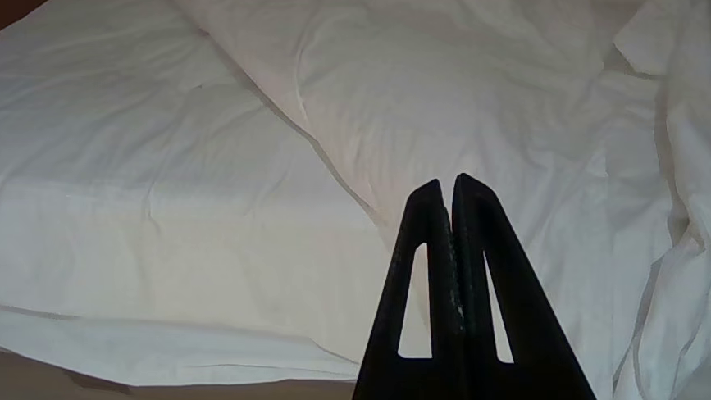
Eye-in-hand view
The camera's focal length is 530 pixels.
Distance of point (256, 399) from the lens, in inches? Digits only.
36.1
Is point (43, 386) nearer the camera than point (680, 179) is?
No.
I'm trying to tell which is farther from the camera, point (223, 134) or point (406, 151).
point (223, 134)
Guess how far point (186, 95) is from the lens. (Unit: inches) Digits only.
23.7
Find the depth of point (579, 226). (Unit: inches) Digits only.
14.6
